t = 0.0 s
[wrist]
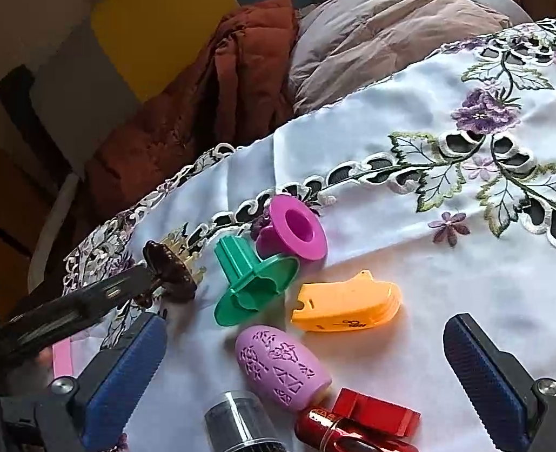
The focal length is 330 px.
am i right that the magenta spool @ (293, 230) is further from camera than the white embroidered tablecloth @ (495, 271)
yes
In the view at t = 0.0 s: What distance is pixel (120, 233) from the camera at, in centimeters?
approximately 44 cm
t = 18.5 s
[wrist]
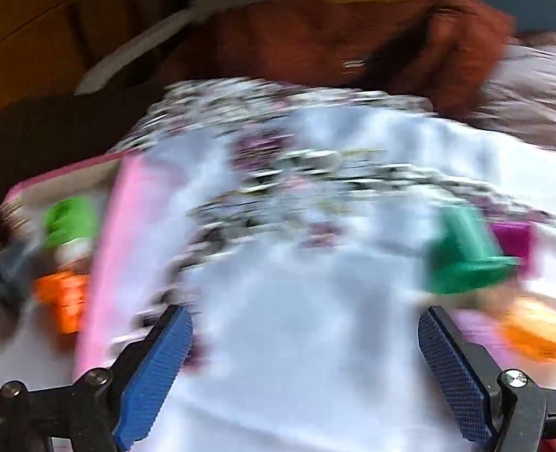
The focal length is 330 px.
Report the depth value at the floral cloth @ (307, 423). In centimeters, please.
approximately 17 cm
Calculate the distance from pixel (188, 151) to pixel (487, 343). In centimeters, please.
approximately 32 cm
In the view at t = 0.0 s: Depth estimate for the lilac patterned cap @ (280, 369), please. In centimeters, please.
approximately 19 cm
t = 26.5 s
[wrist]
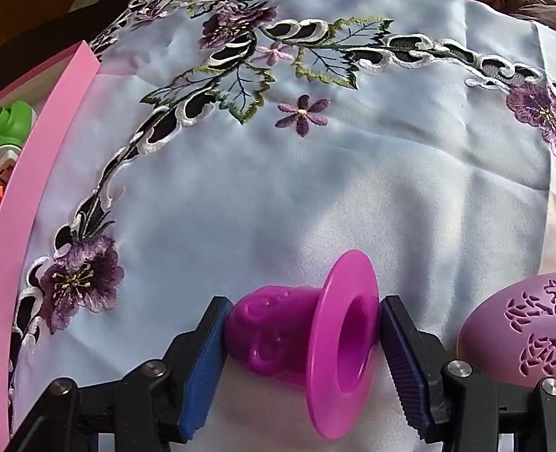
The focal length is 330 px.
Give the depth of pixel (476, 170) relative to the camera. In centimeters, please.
approximately 14 cm
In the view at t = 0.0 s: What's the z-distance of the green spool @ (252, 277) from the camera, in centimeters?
approximately 23 cm
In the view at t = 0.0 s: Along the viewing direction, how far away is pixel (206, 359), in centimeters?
approximately 25 cm
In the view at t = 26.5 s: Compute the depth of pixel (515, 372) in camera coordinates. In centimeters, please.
approximately 8 cm
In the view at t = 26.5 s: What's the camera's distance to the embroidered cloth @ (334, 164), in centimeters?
approximately 15 cm
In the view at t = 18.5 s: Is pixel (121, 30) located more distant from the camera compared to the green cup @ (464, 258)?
yes
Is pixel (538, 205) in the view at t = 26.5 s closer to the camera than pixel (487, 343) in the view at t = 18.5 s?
yes
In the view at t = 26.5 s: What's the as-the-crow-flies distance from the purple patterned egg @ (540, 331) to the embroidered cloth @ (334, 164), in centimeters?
approximately 11 cm
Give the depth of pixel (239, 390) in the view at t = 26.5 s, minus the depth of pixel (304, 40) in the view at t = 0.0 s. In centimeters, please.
-42 cm
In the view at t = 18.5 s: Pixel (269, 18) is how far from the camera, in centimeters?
approximately 62 cm
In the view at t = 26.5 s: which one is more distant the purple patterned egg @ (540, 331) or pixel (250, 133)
pixel (250, 133)
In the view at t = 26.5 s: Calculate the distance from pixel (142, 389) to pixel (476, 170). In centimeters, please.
approximately 16 cm
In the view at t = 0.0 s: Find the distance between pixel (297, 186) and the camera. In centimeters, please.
approximately 31 cm
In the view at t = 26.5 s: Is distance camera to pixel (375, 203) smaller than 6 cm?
no
